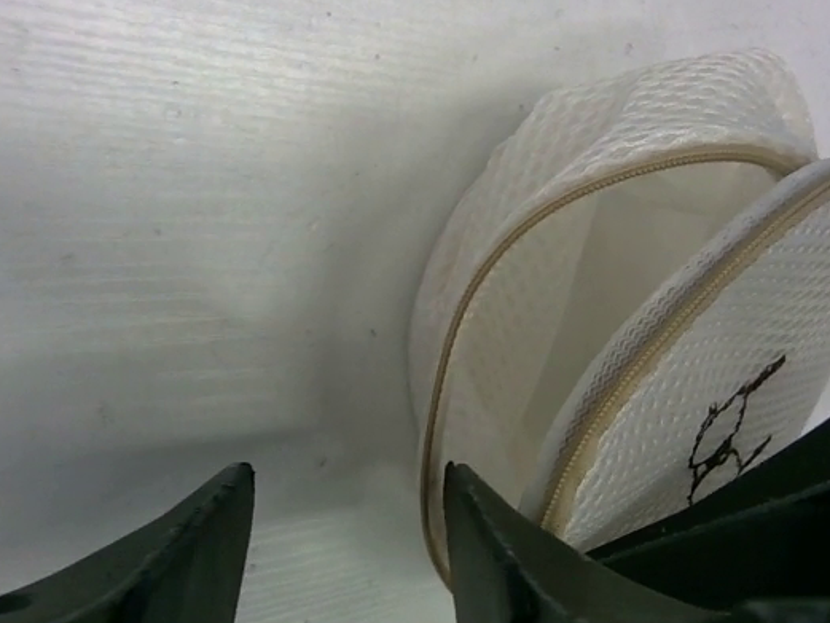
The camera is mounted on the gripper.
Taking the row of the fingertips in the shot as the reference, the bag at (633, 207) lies above it.
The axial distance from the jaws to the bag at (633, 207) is 86 millimeters.
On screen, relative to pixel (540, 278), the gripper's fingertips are lower.
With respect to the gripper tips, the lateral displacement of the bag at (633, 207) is 85 millimeters right.
